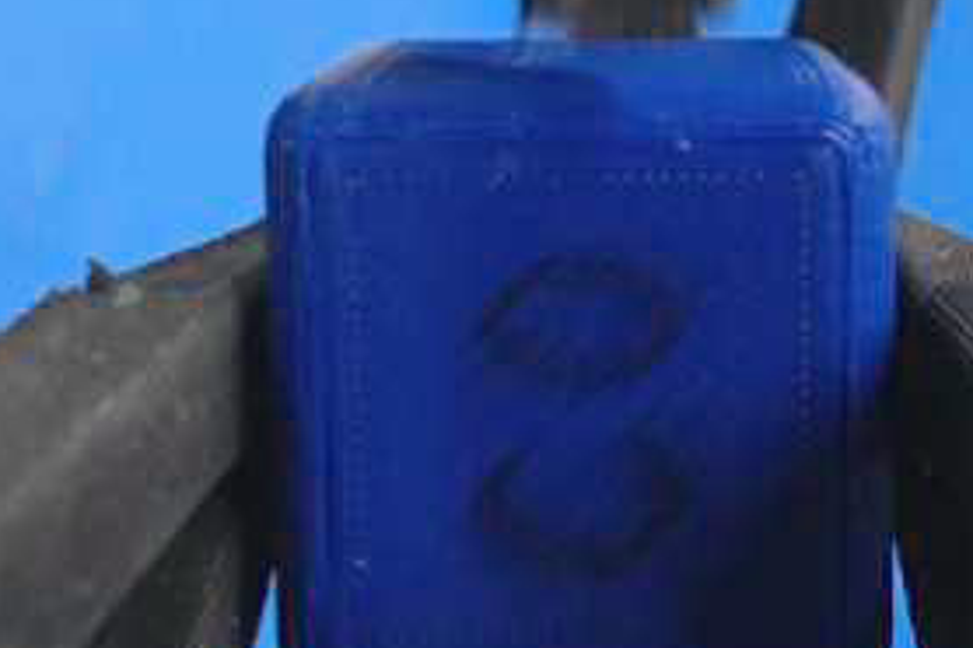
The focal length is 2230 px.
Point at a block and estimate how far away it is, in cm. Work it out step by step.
Position in the image: (579, 373)
Edges: (271, 374), (887, 374)
Span in pixels = 887 - 271 = 616 px
Real span: about 3.6 cm
Depth = focal length * real span / span in pixels = 2230 * 3.6 / 616 = 13.0 cm
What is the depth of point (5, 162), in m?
0.527
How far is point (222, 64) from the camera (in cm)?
54.4
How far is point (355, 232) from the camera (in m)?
0.125
